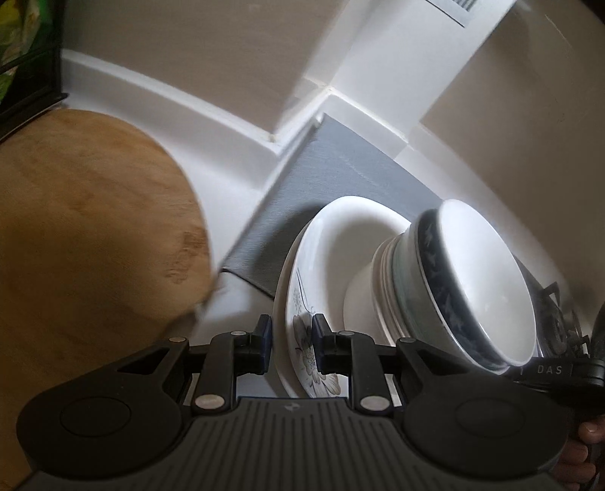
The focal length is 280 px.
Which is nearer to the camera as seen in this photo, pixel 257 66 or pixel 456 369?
pixel 456 369

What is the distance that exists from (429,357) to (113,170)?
239 millimetres

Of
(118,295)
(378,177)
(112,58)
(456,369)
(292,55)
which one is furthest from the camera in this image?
(378,177)

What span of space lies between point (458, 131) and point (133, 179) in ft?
1.909

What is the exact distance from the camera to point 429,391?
6.1 cm

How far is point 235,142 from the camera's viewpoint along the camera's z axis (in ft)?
0.727

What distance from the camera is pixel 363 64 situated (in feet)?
1.087

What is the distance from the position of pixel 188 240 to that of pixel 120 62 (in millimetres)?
210

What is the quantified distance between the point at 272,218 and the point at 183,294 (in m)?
0.106

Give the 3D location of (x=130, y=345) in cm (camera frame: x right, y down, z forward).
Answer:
(-9.5, 5.2, 13.3)

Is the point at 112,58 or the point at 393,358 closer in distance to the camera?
the point at 393,358

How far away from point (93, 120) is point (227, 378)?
274mm

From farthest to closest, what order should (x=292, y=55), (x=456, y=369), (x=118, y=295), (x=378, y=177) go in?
(x=378, y=177) → (x=292, y=55) → (x=118, y=295) → (x=456, y=369)

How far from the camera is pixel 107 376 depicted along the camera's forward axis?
0.201ft

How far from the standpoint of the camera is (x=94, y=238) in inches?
6.00

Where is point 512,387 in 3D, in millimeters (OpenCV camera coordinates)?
(59, 37, 54)

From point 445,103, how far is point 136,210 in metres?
0.559

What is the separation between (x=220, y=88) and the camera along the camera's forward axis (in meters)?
0.199

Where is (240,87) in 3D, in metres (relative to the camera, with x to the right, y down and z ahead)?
(-0.046, -0.134, 0.195)

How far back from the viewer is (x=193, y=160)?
23.7 centimetres

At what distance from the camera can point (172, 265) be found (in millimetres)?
171

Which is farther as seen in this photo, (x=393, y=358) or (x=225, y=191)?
(x=225, y=191)

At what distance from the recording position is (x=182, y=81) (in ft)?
0.655
